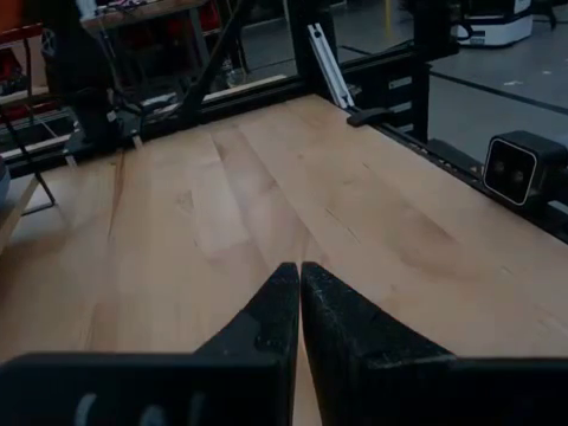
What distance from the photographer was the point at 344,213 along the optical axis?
0.353 meters

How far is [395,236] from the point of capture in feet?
1.030

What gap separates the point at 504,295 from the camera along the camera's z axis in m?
0.248

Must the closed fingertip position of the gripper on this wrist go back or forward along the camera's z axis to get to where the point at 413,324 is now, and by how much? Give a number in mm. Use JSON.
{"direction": "forward", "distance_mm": 130}

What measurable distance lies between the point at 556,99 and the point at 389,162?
249.1 centimetres

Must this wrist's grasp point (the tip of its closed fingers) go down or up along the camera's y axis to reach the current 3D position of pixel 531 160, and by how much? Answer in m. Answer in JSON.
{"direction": "up", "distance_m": 0.058}

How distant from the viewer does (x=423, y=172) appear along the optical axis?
1.277 feet

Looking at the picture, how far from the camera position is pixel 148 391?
0.112 ft

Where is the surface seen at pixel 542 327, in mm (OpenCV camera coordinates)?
(149, 66, 224)

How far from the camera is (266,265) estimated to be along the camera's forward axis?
0.311 metres

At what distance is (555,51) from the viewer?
304.2 cm

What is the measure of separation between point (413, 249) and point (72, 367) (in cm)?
29.0

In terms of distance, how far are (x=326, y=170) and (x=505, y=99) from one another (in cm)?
252.5

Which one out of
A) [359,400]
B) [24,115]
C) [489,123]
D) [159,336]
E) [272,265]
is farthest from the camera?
[24,115]

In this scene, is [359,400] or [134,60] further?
[134,60]

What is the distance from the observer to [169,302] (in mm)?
293

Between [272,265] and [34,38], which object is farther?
[34,38]

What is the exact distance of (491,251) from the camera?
0.282 m

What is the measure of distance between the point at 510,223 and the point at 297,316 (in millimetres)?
286

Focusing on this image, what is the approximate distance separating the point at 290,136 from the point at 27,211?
1.167 feet

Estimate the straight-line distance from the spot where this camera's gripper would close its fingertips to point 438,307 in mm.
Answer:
171

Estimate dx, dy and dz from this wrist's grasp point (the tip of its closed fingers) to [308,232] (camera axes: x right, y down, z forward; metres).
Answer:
(0.015, -0.003, 0.229)

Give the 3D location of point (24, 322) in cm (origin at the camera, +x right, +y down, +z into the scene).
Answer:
(-21.1, 8.9, 30.1)

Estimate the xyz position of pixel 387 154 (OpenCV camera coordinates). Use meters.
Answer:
(0.115, -0.066, 0.434)

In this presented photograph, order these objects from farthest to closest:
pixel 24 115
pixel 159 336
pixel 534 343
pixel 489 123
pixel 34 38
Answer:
1. pixel 24 115
2. pixel 489 123
3. pixel 34 38
4. pixel 159 336
5. pixel 534 343

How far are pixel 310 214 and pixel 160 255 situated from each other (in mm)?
144
